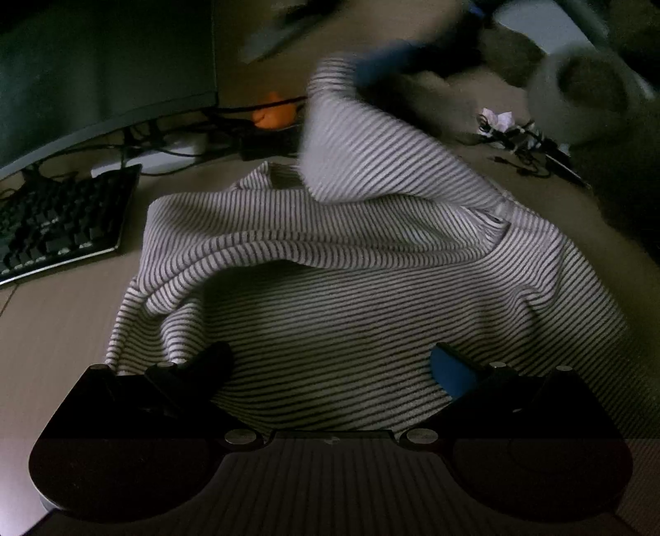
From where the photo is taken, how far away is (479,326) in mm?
153

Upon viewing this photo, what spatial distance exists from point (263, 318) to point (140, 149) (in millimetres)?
328

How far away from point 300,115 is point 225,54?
0.140 metres

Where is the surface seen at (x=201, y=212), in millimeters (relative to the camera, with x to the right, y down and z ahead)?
(-87, -41, 194)

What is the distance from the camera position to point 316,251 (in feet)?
0.543

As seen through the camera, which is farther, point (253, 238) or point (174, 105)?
point (174, 105)

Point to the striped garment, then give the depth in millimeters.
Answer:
(351,256), 174 millimeters

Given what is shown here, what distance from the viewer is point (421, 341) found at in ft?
0.484

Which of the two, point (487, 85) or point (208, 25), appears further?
point (487, 85)

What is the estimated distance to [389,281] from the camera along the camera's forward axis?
0.568ft

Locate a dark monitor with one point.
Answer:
(99,62)

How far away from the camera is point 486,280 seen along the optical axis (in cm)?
17.4

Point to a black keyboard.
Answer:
[58, 223]

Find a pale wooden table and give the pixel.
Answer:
(54,330)

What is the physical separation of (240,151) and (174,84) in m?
0.129

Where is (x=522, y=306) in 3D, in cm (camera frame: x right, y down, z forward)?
(10.9, 2.0, 15.1)

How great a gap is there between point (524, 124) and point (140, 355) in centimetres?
59.7

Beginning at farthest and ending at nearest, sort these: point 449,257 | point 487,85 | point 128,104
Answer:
point 487,85, point 128,104, point 449,257

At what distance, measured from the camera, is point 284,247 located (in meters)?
0.156

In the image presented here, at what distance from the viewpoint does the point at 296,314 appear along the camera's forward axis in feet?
0.516

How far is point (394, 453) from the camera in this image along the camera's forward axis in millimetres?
57
